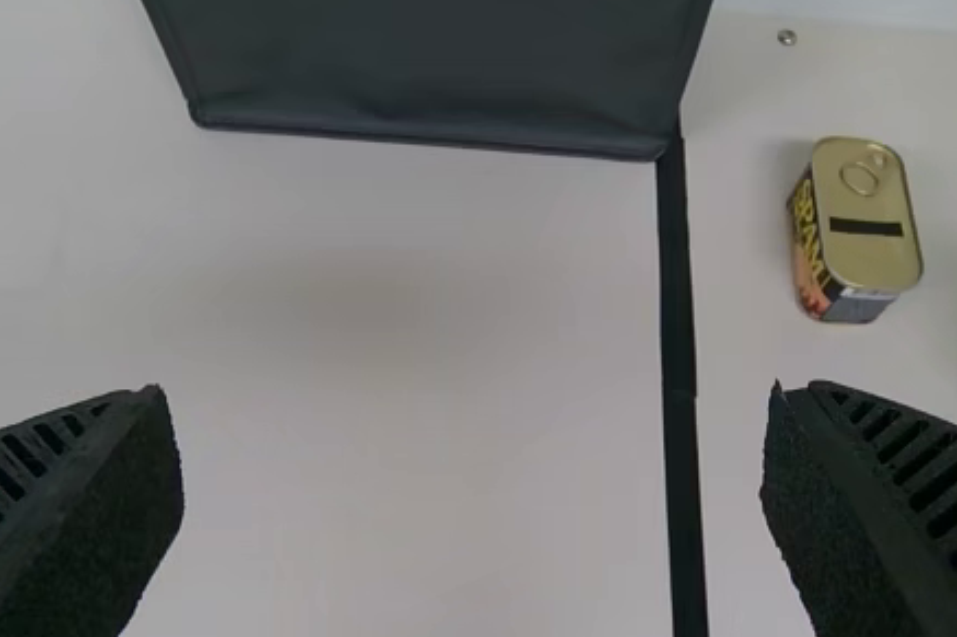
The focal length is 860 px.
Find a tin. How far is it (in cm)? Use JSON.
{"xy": [850, 202], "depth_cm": 48.3}
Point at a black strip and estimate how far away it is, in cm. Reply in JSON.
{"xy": [675, 268], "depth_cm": 50.9}
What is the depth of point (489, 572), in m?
0.426
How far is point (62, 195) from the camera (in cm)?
50.1
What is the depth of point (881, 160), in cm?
49.8
